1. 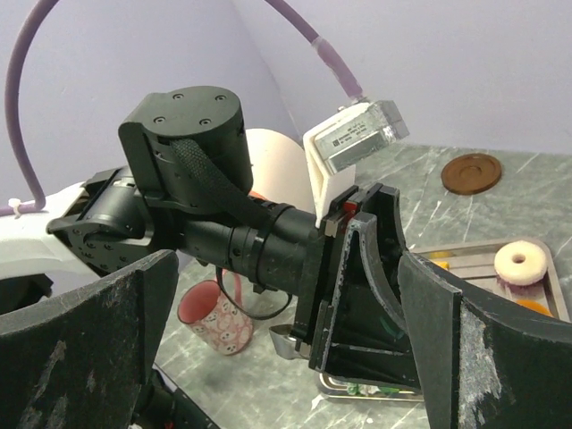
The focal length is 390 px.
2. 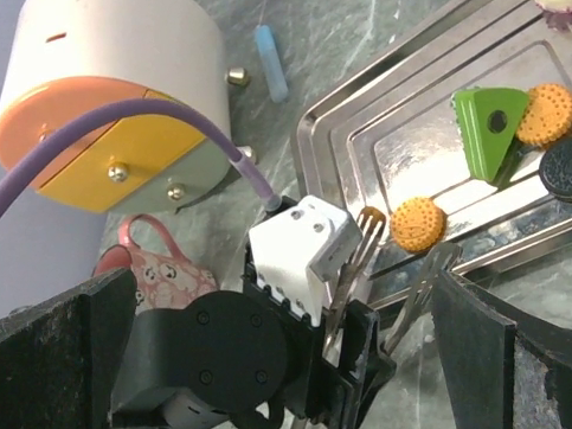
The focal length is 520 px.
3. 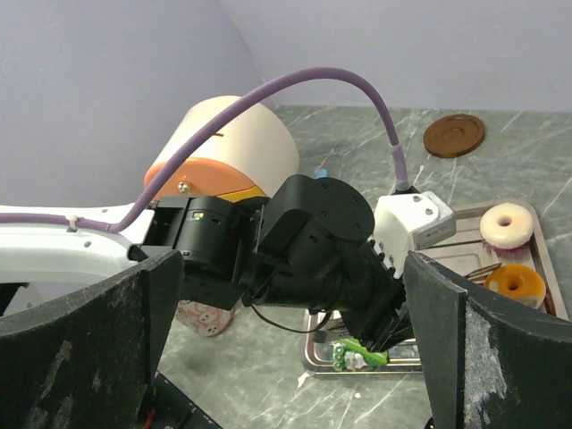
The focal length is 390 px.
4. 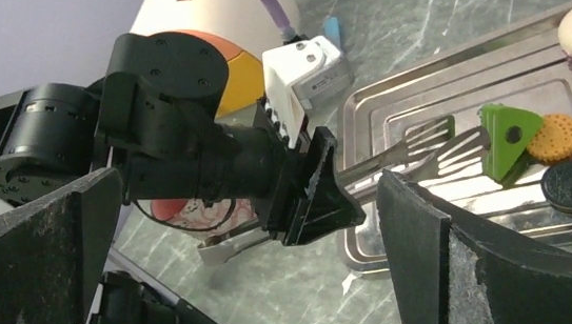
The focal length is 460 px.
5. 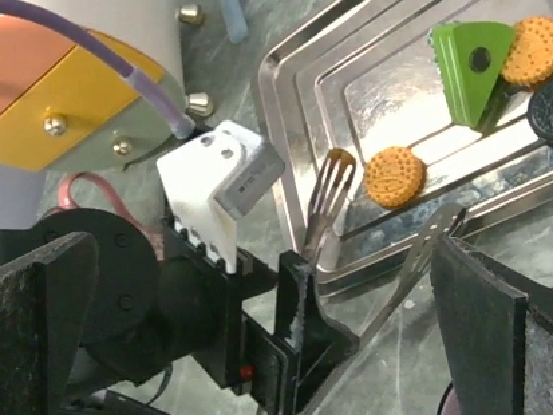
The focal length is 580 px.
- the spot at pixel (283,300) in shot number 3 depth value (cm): 32.2
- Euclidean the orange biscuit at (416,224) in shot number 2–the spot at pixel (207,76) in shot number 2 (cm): 28.1
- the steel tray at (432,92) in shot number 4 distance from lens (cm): 56.2
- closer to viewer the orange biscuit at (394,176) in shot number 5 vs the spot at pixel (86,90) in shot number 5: orange biscuit at (394,176) in shot number 5
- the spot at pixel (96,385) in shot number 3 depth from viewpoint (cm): 9.2
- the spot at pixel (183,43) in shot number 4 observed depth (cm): 26.7
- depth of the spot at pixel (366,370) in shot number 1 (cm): 23.1
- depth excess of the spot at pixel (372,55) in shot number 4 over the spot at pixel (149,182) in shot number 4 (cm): 34.8
